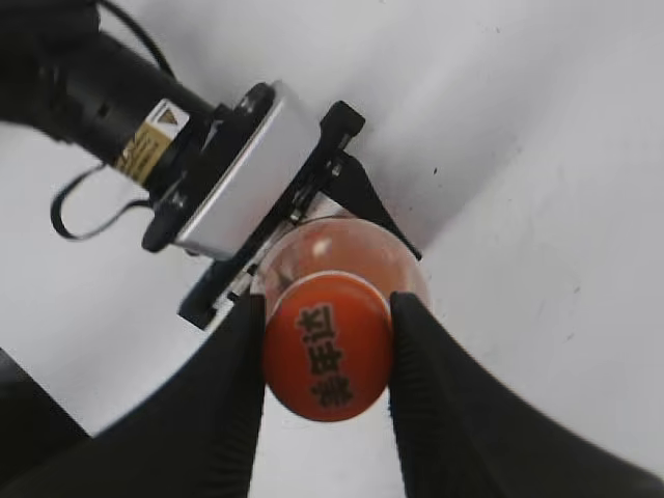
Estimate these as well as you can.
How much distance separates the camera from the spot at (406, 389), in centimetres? Roughly 9.8 cm
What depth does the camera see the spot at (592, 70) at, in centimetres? Roughly 32.3 cm
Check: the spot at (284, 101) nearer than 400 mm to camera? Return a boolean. True
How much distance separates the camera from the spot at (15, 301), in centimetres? Roughly 36.7 cm
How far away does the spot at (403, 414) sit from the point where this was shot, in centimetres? Roughly 10.2 cm
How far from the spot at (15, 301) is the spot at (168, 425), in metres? Roughly 0.361 m
